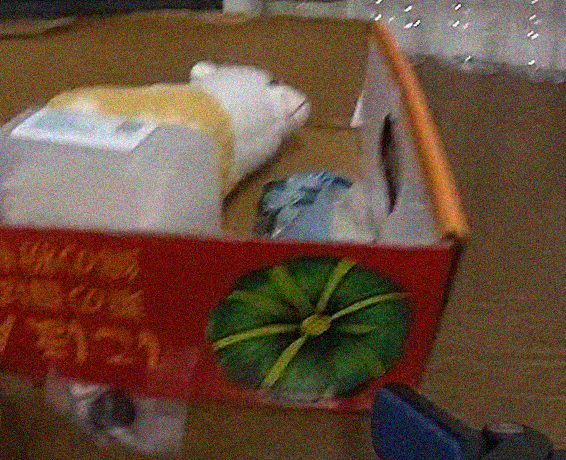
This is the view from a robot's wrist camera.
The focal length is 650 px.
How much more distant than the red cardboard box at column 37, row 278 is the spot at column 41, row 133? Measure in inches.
Approximately 2.0 inches.
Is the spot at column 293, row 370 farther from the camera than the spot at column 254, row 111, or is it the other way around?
The spot at column 254, row 111.
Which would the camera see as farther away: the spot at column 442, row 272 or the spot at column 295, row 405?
The spot at column 295, row 405.
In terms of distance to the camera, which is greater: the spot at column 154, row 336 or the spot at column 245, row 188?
The spot at column 245, row 188.
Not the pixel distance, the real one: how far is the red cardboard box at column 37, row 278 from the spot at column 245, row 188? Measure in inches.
Approximately 6.5 inches.
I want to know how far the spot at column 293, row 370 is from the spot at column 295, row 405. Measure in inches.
Approximately 0.7 inches.
